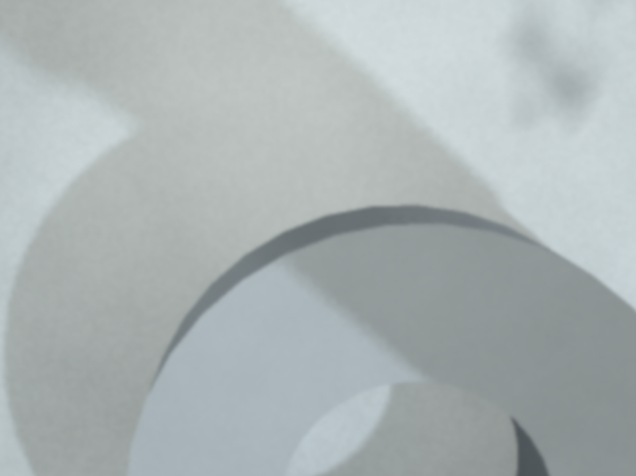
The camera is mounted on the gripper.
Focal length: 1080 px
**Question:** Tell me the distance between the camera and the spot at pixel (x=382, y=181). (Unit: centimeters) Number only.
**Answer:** 14.2

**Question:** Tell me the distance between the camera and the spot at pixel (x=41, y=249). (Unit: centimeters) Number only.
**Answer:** 14.1

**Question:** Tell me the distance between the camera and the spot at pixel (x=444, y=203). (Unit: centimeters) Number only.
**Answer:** 14.3

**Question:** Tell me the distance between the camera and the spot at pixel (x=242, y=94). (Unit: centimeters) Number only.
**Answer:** 14.0

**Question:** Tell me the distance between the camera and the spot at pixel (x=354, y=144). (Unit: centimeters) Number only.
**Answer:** 14.1

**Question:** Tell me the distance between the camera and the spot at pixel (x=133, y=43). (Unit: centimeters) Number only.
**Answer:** 13.8

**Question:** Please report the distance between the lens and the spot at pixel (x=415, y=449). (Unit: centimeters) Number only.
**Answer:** 14.8

